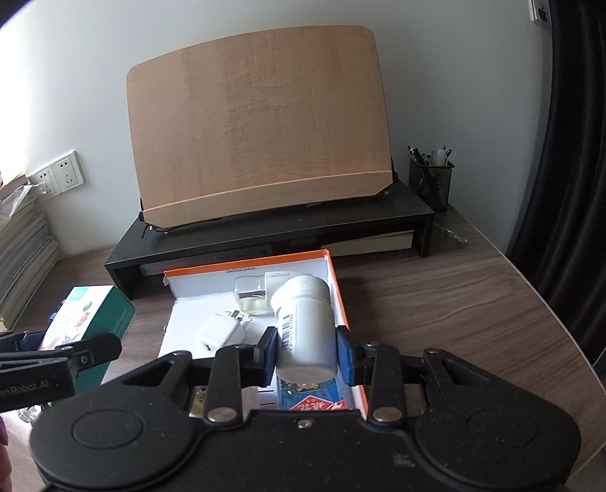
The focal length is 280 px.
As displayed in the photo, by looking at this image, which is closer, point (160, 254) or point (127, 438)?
point (127, 438)

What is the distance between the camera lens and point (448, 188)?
0.476 meters

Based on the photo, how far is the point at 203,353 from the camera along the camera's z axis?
0.301 m

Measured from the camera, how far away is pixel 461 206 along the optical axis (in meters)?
0.603

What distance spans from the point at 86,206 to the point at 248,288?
1.622 ft

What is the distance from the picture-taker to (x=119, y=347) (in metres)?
0.154

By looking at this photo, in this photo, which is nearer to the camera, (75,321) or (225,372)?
(225,372)

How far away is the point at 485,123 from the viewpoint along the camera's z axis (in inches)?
18.89

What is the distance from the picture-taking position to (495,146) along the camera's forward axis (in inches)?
20.20

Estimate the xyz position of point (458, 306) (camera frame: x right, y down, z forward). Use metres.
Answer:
(0.195, 0.052, 0.317)

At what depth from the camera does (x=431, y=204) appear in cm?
50.5

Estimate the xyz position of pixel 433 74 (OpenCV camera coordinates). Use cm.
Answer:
(25.4, -37.5, 41.9)

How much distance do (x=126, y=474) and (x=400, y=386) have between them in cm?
6.7

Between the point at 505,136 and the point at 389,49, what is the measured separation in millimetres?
353

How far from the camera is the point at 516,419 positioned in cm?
4.4

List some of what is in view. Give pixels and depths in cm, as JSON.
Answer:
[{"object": "white bottle", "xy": [307, 326], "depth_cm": 12.7}]

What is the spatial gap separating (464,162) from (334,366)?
0.611m

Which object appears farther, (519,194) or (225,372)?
(519,194)
